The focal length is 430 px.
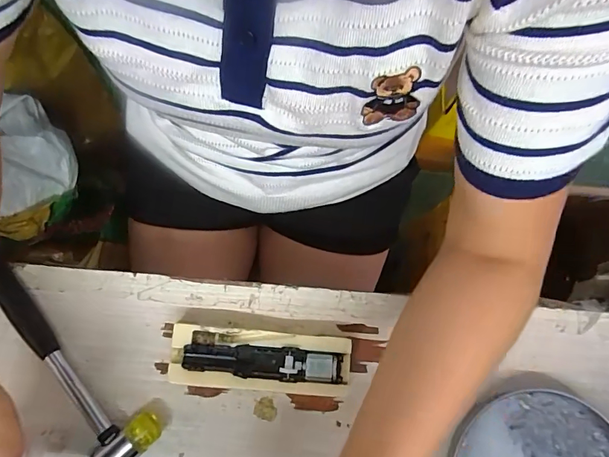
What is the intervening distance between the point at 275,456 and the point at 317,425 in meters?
0.042

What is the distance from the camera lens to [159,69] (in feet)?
0.893

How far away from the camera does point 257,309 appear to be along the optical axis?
0.358 m

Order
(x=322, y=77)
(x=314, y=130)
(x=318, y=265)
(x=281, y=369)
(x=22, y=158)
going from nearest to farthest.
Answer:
(x=322, y=77) < (x=314, y=130) < (x=281, y=369) < (x=22, y=158) < (x=318, y=265)

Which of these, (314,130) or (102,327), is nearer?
(314,130)

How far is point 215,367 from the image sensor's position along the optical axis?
325mm

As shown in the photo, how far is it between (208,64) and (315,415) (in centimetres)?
28.6

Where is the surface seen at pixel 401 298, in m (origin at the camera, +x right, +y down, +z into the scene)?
(0.081, 0.059, 0.367)

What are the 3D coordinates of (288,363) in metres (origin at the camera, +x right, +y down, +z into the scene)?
(-0.013, 0.103, 0.329)

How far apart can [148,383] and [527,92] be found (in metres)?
0.321

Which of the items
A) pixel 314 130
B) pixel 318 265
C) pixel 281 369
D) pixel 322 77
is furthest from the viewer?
pixel 318 265

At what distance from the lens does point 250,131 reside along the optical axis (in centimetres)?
30.9

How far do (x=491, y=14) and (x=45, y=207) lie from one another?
0.400m

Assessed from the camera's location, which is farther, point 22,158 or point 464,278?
point 22,158

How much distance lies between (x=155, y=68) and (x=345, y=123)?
4.96 inches

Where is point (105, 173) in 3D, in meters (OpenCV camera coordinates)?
(-0.358, -0.098, 0.757)

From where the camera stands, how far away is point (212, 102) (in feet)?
0.946

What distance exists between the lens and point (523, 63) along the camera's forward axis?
21.1 centimetres

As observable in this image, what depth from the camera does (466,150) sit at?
0.257 metres

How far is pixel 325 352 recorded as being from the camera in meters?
0.332

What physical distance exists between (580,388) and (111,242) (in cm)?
71.8

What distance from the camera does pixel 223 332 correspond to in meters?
0.331

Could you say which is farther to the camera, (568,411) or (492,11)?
(568,411)
